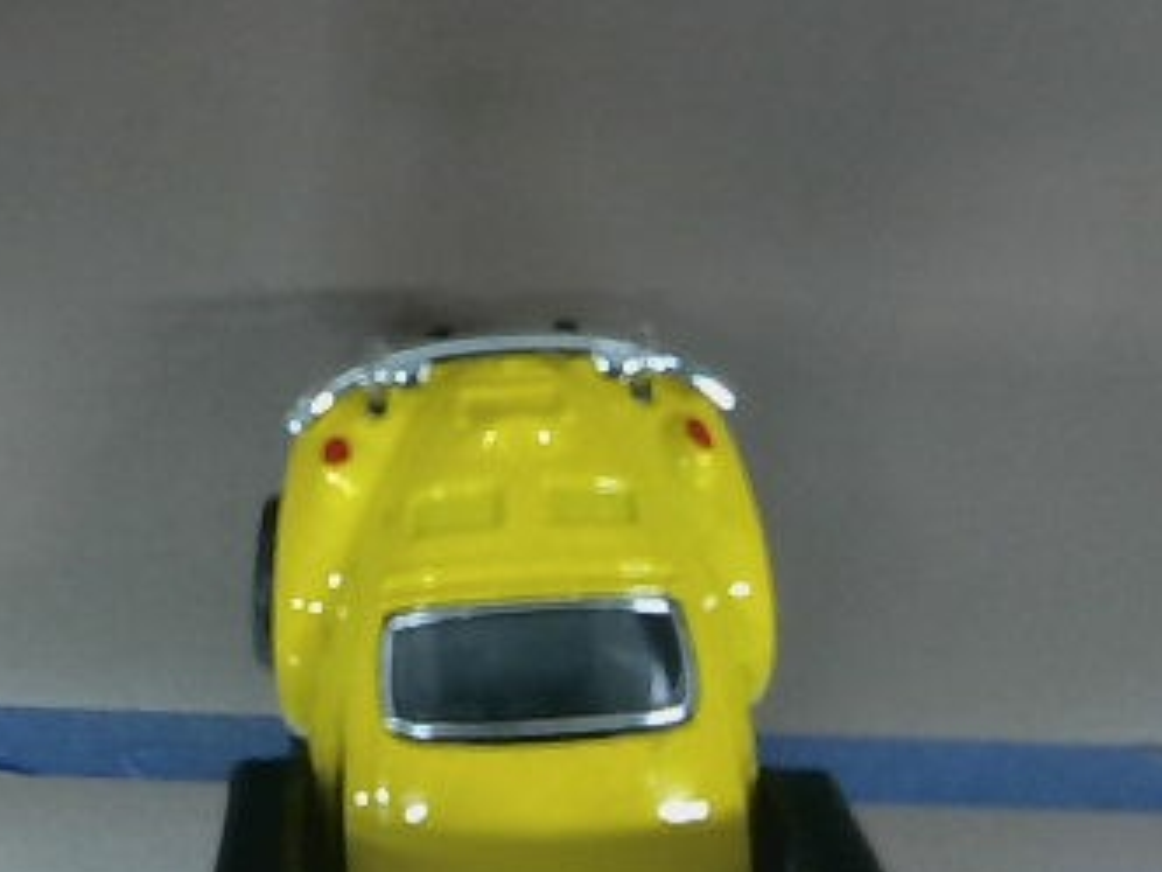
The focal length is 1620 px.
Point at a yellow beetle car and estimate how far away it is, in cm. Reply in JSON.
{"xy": [512, 600], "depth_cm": 13.8}
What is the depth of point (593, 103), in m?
0.16
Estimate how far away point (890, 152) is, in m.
0.17
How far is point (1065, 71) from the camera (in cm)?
16.2
